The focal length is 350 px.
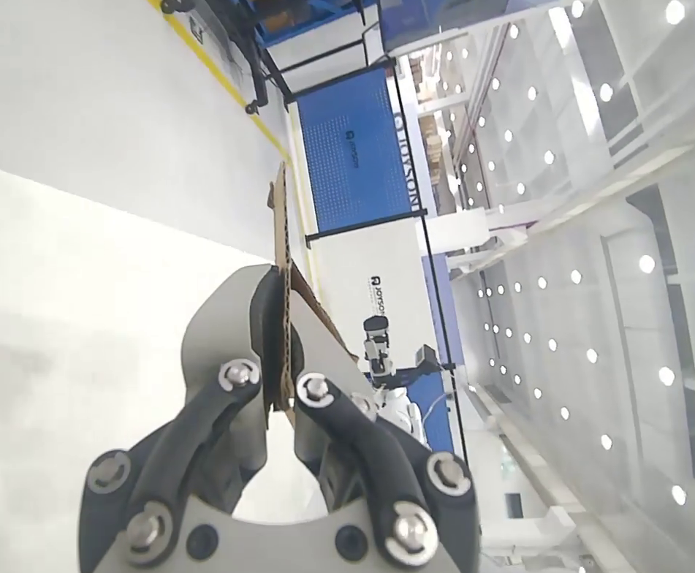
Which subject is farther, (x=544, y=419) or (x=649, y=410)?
(x=544, y=419)

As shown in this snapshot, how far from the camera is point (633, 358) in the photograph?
467.9 centimetres

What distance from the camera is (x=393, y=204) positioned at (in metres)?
3.453

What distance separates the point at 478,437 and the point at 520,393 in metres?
1.628

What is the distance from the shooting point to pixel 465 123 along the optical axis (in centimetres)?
565.7

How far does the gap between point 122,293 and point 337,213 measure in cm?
329.9

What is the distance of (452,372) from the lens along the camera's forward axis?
3424 millimetres

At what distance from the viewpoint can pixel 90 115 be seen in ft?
3.307

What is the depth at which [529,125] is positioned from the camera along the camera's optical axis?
16.549 ft

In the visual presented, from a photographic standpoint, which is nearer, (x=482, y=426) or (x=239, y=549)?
(x=239, y=549)

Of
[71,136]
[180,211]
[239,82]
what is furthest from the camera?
[239,82]

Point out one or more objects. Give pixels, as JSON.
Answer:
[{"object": "carton", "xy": [282, 248]}]

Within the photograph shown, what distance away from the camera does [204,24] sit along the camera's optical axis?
199.1 cm

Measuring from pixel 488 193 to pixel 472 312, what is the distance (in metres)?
2.215

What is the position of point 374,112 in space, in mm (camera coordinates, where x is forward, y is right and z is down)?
(3516, 260, -1690)

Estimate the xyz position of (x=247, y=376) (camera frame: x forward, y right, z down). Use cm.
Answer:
(8.3, -2.4, 2.2)

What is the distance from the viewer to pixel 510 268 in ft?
22.195

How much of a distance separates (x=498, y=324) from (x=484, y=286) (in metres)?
0.744
